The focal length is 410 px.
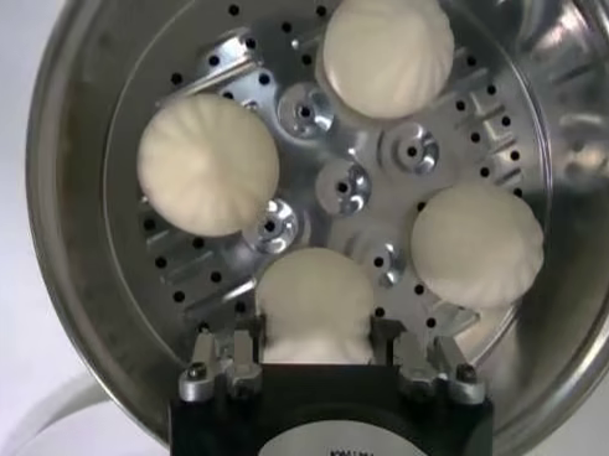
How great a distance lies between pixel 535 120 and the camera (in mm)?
270

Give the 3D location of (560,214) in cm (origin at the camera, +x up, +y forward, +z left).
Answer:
(0.8, 26.0, -16.3)

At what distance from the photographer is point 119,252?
224 millimetres

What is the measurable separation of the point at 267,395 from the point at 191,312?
104 mm

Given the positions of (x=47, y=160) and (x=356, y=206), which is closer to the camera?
(x=47, y=160)

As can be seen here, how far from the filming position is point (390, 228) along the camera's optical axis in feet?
0.84

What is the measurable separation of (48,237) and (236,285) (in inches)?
4.12

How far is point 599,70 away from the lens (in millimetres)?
221

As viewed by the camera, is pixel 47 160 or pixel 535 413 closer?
pixel 47 160

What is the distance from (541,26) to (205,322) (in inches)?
10.33

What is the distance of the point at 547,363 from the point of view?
223 millimetres

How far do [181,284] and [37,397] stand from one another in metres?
0.24

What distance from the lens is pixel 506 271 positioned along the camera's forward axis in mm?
227

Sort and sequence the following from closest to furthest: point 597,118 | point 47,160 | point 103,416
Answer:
1. point 47,160
2. point 597,118
3. point 103,416

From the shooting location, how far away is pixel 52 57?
164 millimetres

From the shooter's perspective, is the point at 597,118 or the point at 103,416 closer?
the point at 597,118

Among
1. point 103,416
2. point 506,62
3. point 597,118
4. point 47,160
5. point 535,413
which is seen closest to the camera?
point 47,160

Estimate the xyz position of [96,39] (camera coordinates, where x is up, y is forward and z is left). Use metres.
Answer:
(0.085, 0.180, 0.094)

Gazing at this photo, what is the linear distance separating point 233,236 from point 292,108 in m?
0.09

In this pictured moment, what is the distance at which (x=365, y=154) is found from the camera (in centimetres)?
25.5

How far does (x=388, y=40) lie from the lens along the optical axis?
0.710 ft

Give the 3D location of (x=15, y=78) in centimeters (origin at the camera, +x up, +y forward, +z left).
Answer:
(13.7, 36.6, 26.6)

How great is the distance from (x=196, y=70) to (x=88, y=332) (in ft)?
0.51
